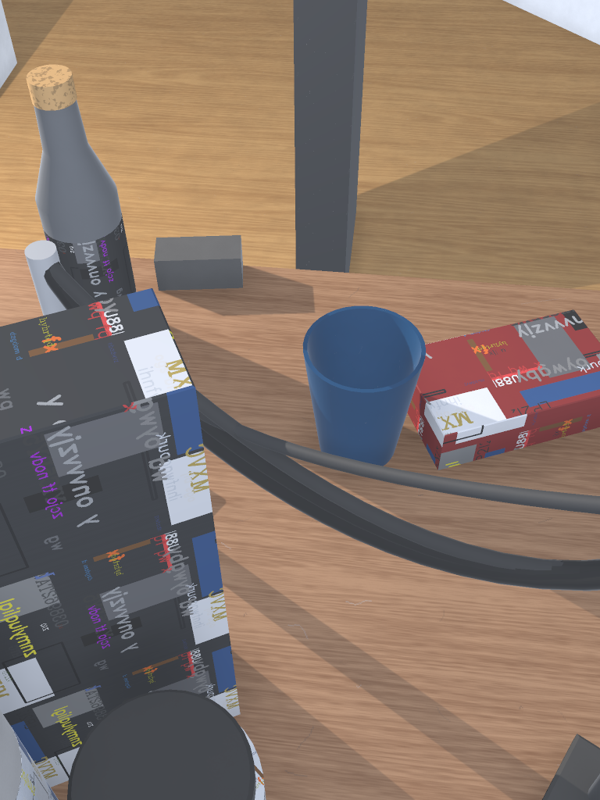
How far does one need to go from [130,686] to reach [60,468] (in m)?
0.184

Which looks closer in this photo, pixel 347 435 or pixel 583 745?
pixel 583 745

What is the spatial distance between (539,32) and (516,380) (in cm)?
261.3

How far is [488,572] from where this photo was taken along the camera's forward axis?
403 mm

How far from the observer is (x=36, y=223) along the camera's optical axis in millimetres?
2217

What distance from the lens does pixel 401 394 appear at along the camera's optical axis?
580mm

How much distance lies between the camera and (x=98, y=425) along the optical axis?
0.307 m

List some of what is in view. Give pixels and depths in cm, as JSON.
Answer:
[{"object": "cup", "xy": [362, 363], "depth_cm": 65.1}, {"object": "box", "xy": [507, 388], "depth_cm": 65.1}]

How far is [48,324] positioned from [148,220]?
196.0 cm

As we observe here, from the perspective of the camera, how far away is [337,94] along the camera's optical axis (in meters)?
1.546

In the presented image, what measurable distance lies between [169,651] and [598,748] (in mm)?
254

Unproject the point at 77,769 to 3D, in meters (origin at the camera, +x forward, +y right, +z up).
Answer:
(0.376, -0.095, -0.159)

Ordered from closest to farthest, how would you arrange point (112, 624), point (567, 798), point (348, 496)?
point (112, 624) < point (348, 496) < point (567, 798)

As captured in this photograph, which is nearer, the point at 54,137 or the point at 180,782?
the point at 180,782

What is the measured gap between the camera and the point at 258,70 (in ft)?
8.960

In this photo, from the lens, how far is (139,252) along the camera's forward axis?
213.9 centimetres

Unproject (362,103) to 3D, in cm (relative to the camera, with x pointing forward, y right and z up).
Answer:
(259.8, 18.6, 87.8)

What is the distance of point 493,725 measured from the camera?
1.722 feet
